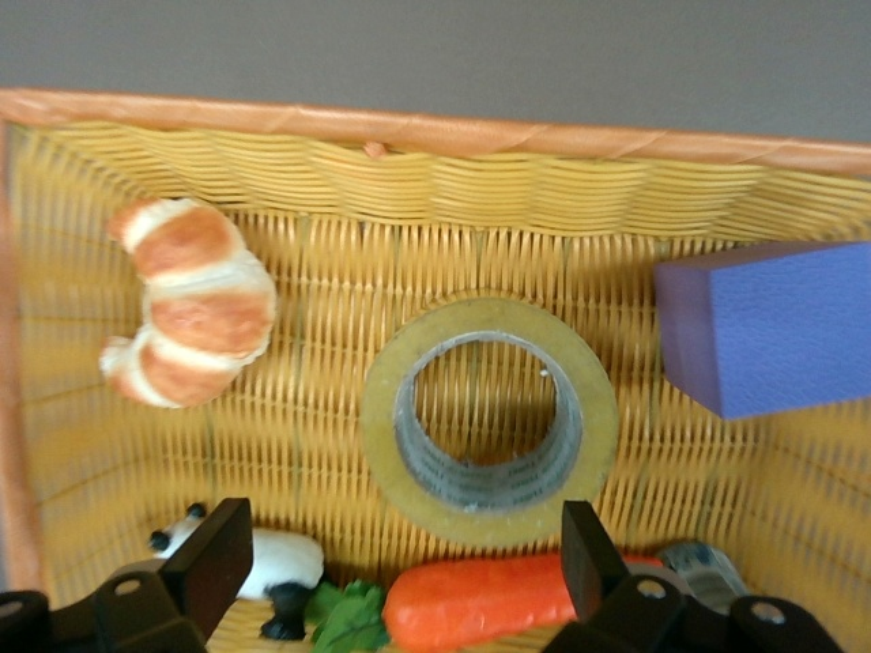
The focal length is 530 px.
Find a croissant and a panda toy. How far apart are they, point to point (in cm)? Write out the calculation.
Croissant: at (184, 304), depth ≈ 22.4 cm
Panda toy: at (266, 563), depth ≈ 26.2 cm
Difference in the image plane ≈ 13.0 cm
Depth difference = 26.2 − 22.4 = 3.8 cm
Straight-line distance = √(difference in the image plane² + depth difference²) = √(13.0² + 3.8²) = 13.5 cm
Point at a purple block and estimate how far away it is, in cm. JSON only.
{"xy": [769, 328], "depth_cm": 20.1}
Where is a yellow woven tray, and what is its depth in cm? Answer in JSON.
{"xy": [410, 132], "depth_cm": 20.1}
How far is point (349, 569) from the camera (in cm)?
29.4
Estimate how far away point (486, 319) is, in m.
0.219
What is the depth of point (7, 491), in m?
0.230
